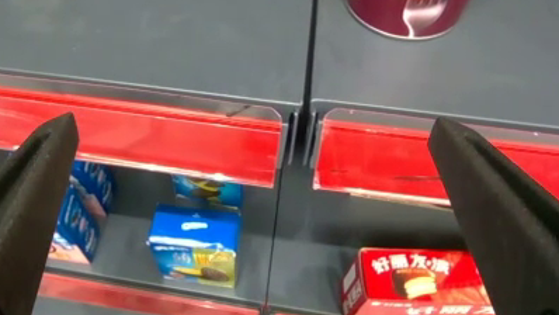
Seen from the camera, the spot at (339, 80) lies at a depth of 10.0 inches.
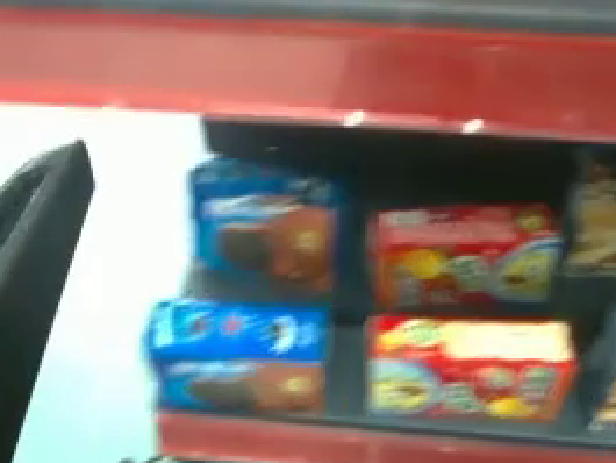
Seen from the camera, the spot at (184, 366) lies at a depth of 19.4 inches.
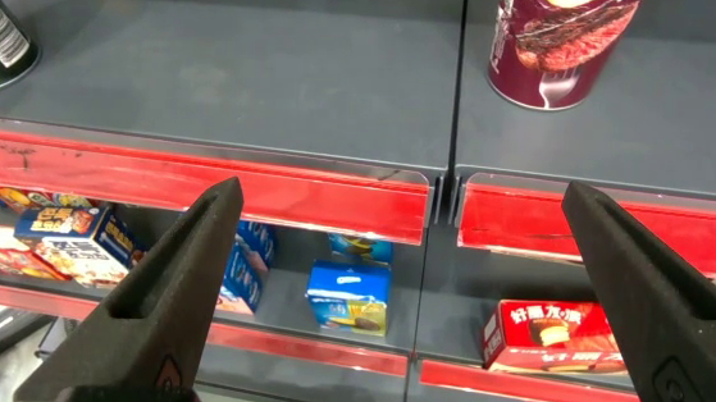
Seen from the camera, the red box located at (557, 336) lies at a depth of 19.0 inches.
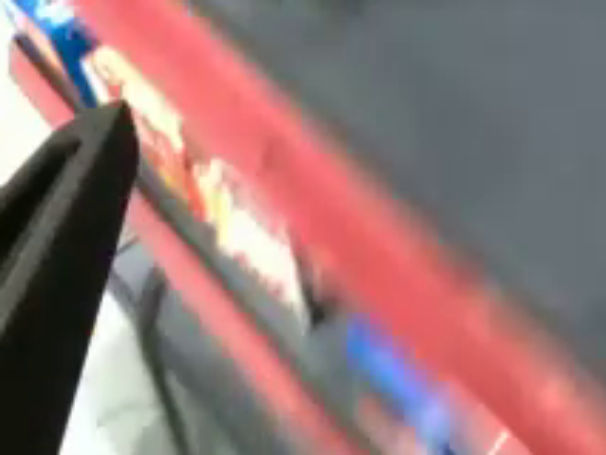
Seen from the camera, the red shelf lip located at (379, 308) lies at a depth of 12.2 inches.
